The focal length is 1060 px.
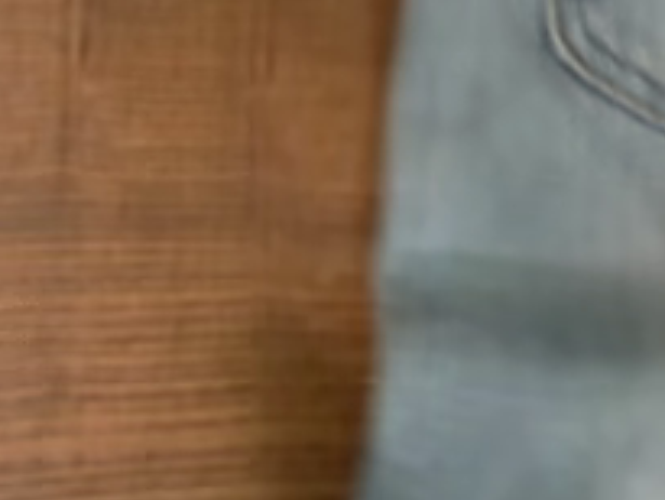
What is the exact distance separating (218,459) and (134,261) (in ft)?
0.140

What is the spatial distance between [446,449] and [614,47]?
3.77 inches

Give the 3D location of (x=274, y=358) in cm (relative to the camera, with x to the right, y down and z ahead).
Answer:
(-1.1, 2.1, 21.9)

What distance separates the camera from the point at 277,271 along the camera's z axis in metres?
0.218

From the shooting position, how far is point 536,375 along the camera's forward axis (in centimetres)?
22.9

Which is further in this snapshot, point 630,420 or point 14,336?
point 630,420

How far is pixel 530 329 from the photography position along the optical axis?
0.750 ft

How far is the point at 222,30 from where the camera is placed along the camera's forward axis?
0.701 ft

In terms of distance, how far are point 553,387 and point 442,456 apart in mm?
28

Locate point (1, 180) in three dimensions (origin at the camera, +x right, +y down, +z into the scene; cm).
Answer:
(-6.2, -1.4, 20.7)

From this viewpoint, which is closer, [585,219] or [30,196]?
[30,196]

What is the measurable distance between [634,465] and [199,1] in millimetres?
138

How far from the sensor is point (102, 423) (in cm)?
21.3

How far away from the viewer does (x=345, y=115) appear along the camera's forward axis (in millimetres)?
219

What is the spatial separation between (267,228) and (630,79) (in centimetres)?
8.8

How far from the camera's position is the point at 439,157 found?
223 millimetres

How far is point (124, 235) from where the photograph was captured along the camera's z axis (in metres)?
0.212

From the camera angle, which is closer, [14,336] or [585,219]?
[14,336]

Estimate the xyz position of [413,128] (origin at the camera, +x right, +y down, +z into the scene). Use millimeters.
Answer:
(17, -26, 222)

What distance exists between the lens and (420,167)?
0.223 m

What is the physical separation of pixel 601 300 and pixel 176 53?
106 mm
